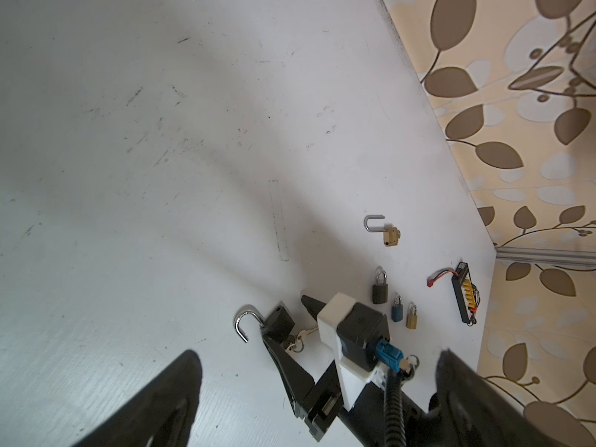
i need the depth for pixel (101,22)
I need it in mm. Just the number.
205
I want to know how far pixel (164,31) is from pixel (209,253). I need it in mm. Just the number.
188
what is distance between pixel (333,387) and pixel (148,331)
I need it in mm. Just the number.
166
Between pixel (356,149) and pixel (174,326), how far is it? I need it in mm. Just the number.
312
